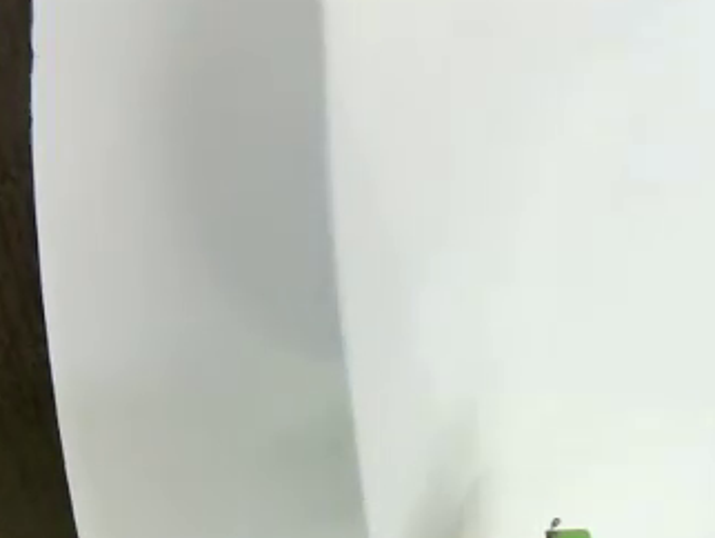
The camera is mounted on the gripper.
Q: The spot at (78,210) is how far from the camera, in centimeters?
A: About 14.1 centimeters.
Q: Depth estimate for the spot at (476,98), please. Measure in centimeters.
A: Somewhere near 15.8 centimeters.
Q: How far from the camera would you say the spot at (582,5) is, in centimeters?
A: Roughly 15.8 centimeters from the viewpoint.
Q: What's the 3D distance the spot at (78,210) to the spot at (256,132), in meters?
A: Roughly 0.036 meters in a straight line.
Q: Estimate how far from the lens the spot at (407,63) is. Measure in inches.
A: Approximately 5.9 inches.
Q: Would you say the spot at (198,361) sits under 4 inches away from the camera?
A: no
